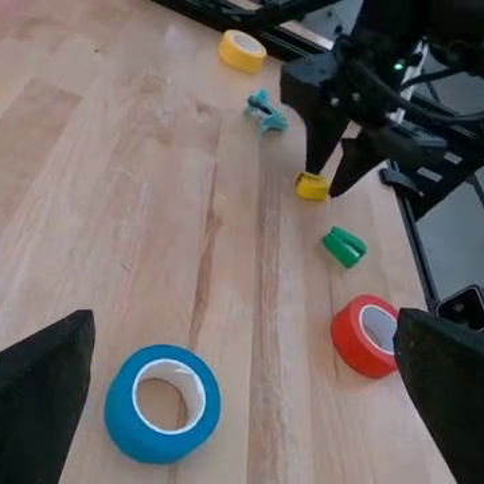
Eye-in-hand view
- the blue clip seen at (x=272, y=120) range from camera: 49.4cm
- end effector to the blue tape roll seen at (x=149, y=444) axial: 7.6cm
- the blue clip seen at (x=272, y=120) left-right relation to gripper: right
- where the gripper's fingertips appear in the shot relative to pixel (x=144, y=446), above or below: above
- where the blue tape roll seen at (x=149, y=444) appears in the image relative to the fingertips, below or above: below
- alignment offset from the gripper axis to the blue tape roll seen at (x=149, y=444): left by 3.6cm / down by 11.3cm
